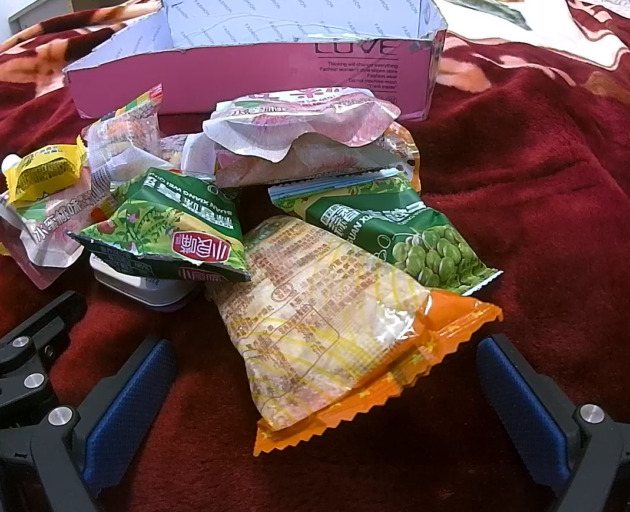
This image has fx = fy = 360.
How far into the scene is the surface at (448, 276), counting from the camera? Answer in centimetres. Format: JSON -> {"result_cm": 11.5}
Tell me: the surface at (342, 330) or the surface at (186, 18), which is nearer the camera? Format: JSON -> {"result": "surface at (342, 330)"}
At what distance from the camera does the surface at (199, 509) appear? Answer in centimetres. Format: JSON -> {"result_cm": 7.9}
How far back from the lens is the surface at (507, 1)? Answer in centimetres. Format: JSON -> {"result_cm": 49.4}
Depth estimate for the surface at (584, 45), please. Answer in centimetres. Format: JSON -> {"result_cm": 35.1}
